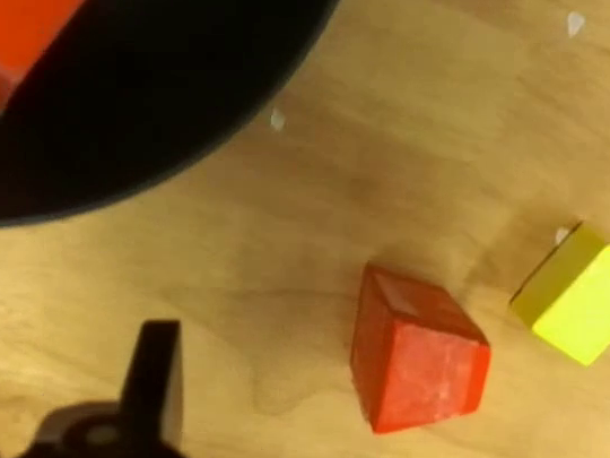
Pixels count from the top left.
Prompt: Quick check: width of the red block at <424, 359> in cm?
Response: 4.5 centimetres

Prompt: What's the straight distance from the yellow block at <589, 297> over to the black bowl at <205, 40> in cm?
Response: 14.9 centimetres

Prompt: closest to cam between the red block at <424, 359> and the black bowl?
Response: the black bowl

